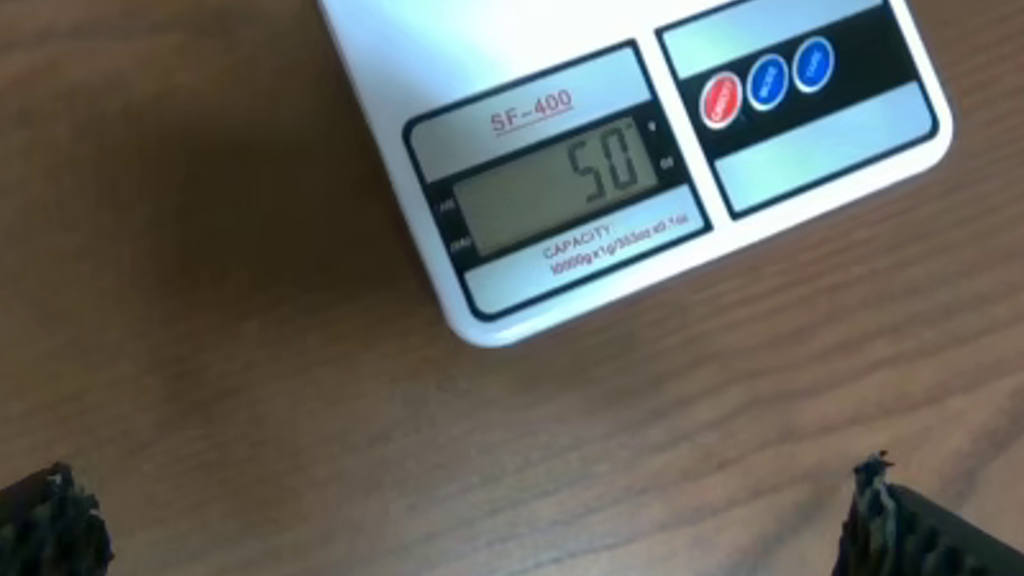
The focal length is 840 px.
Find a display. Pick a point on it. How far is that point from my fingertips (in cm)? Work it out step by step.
Where the fingertips would meet: at (470, 530), depth ≈ 9.5 cm
Display: at (582, 172), depth ≈ 21.7 cm
Ahead = object depth - fingertip depth = 21.7 - 9.5 = 12.2 cm
Right of the fingertips ≈ 2.8 cm
Down from the fingertips ≈ -5.0 cm
Distance = √(ahead² + right² + down²) = √(12.2² + 2.8² + (-5.0)²) = 13.5 cm
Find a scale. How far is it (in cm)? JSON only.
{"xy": [651, 85], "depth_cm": 22.1}
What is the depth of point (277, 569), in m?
0.21
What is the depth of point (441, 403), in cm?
22.0
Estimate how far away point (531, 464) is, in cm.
21.8
